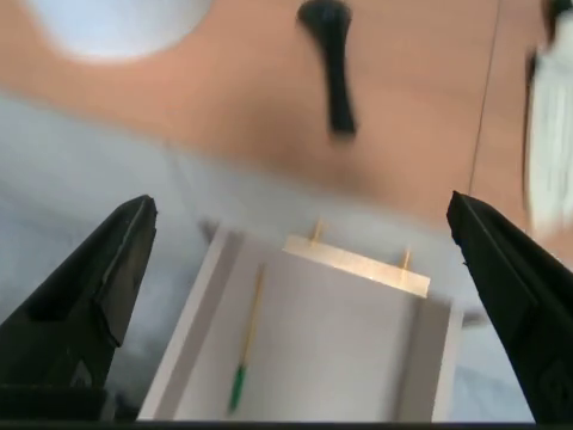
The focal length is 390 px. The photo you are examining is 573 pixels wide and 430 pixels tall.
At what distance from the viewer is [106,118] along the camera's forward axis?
31.1 cm

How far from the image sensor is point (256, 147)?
310 millimetres

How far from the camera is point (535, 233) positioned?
0.30 m

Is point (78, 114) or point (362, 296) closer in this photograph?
point (78, 114)

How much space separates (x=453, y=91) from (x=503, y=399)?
0.92 metres

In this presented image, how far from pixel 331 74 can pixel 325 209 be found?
112 mm

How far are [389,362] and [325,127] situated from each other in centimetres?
48.3

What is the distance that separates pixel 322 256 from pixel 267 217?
0.07 meters

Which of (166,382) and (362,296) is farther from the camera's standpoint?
(362,296)

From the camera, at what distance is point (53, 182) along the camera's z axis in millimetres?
512

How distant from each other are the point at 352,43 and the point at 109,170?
0.908 ft

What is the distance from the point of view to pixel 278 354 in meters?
0.65

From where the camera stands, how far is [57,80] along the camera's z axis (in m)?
0.32

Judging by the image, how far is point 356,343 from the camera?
66.5 centimetres

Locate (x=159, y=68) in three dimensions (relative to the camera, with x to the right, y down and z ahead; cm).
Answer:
(-11.0, -12.6, 33.2)

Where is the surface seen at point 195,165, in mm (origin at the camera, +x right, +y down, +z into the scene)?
(-78, -42, 329)

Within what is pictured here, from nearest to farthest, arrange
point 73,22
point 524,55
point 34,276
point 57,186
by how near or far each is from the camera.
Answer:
point 73,22 < point 524,55 < point 57,186 < point 34,276

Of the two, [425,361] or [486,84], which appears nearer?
[486,84]

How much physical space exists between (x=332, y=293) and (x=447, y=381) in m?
0.23

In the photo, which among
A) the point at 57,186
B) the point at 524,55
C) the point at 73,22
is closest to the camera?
the point at 73,22

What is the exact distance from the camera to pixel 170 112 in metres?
0.32

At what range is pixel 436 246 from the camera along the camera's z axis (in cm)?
34.0

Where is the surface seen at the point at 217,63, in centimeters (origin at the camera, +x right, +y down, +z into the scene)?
(-6.1, -13.3, 34.0)
